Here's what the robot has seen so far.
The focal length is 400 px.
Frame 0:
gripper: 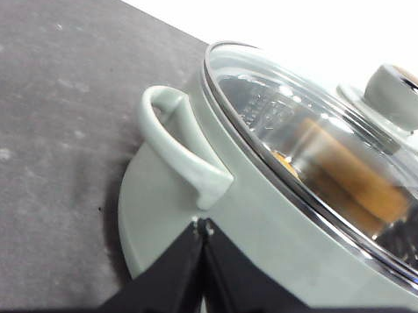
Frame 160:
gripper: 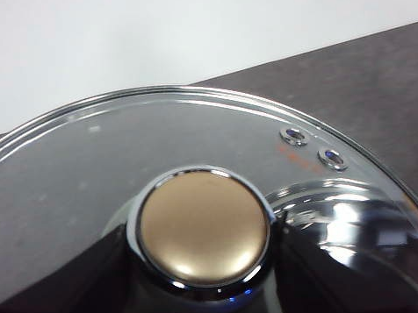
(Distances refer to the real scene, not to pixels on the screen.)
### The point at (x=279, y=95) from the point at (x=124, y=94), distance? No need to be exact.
604 mm

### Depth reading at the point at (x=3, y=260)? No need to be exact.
147 mm

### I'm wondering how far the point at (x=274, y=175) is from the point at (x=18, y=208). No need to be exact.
107 mm

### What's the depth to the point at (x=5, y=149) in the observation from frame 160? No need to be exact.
179 mm

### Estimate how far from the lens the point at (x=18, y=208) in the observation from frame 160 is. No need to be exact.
161 mm

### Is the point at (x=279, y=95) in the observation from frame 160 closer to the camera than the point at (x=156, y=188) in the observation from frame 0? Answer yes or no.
no

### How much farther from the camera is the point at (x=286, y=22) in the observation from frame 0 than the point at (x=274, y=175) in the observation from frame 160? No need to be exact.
637 mm

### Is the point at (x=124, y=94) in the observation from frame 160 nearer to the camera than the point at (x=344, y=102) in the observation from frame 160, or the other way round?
the point at (x=124, y=94) in the observation from frame 160

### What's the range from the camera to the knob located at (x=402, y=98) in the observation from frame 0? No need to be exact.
233 mm

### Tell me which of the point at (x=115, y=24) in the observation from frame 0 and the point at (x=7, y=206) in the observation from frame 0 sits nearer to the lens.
the point at (x=7, y=206) in the observation from frame 0

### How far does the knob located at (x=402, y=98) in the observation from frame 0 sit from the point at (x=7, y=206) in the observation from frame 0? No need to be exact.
253 mm

